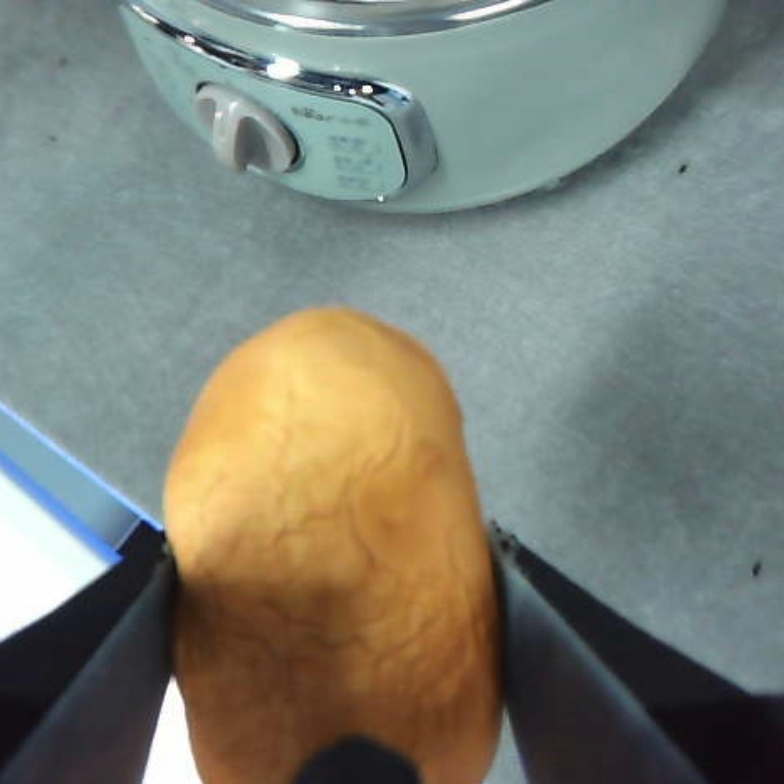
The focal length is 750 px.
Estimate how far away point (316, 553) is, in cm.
10.4
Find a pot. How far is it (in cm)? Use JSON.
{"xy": [469, 101], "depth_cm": 24.3}
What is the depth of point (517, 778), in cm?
29.5
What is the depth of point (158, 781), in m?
0.317
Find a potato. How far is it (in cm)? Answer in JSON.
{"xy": [331, 573], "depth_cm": 10.3}
